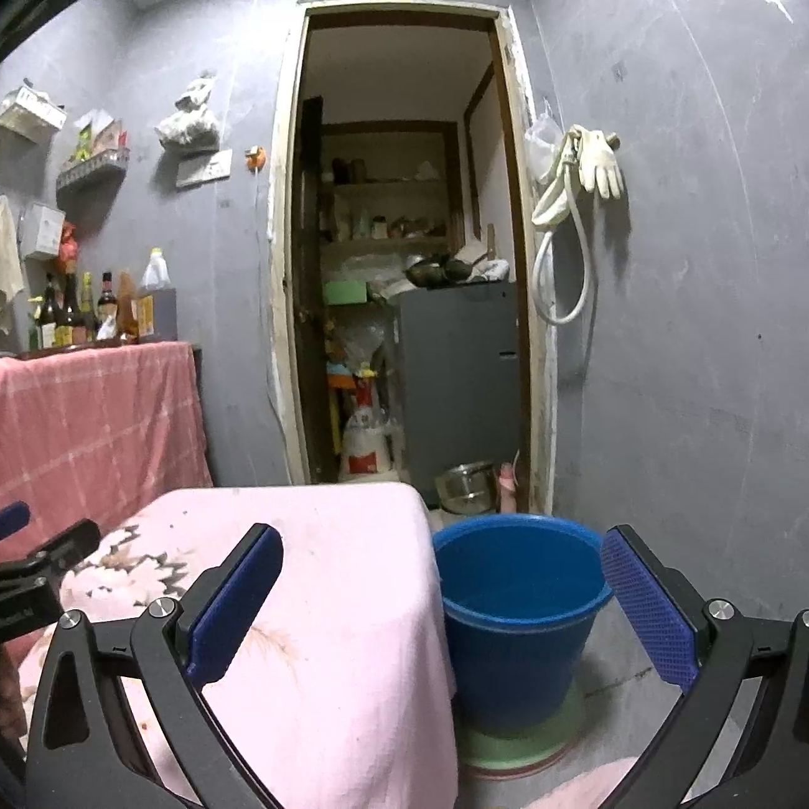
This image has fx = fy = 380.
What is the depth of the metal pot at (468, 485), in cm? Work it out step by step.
Actual size ≈ 19.6 cm
Opposite edges: (438, 494), (496, 485)
Size in the image = √((496 - 438)² + (494 - 485)²) = 59 px
Depth = focal length × actual size / size in the image = 380 × 19.6 / 59 = 126.2 cm
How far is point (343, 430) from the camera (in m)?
1.95
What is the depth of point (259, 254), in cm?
85.7
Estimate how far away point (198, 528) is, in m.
0.43
